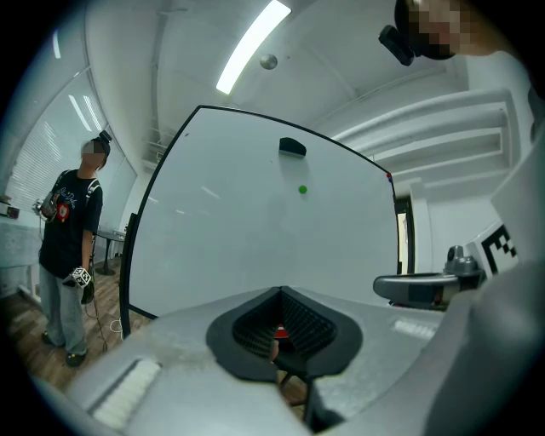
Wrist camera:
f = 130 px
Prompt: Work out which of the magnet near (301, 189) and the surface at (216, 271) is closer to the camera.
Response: the surface at (216, 271)

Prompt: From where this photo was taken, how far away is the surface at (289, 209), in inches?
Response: 17.4 in

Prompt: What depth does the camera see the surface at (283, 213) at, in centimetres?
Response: 43.3 cm

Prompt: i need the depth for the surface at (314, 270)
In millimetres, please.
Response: 419 mm

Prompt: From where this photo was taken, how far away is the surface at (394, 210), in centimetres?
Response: 60.2 cm

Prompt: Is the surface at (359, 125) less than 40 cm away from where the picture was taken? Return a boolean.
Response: false

